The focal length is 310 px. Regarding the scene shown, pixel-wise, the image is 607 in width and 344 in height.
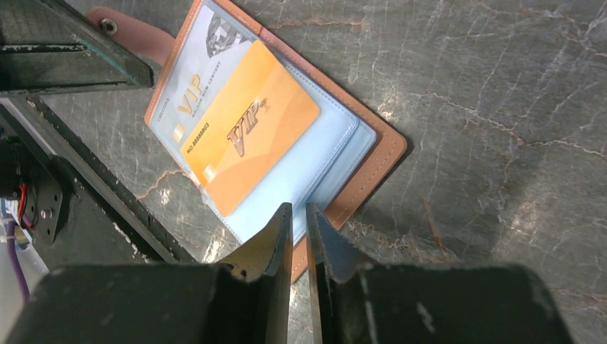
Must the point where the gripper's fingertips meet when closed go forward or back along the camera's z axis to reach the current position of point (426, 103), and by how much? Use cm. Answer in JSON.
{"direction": "back", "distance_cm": 1.9}

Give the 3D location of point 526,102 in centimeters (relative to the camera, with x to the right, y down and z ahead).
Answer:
(8.3, -2.6, 11.3)

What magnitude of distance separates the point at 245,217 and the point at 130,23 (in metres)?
0.14

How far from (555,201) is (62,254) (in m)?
0.39

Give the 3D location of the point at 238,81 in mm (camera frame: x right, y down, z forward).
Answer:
(-35, -50, 170)

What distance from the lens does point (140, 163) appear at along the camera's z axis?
9.28 inches

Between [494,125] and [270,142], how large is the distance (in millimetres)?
101

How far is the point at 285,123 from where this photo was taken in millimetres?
156

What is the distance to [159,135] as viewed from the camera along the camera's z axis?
0.699ft

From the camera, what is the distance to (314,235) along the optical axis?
0.10 meters

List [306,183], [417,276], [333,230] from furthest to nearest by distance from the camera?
[306,183]
[333,230]
[417,276]

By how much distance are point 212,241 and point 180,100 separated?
93 mm

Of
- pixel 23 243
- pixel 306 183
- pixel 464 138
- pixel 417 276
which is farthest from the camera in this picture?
pixel 23 243

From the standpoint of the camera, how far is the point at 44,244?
319 mm

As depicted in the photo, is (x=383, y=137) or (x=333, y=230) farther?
(x=383, y=137)

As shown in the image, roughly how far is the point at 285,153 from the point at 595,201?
0.12 metres

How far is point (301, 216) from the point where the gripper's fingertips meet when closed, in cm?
1.1

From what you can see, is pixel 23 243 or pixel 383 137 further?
pixel 23 243

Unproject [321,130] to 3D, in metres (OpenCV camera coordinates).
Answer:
(0.009, -0.021, 0.148)

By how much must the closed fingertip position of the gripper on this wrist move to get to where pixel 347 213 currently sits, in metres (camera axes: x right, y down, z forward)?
(0.023, 0.002, 0.001)

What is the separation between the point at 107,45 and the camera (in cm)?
17.2

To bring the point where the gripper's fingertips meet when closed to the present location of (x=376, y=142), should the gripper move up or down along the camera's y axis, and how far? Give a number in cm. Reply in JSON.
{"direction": "up", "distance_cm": 3.1}

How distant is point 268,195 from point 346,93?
0.07 m

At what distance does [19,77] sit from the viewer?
16.6cm

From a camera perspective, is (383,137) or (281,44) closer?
(383,137)

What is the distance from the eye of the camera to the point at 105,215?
26.5cm

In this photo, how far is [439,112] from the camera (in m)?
0.13
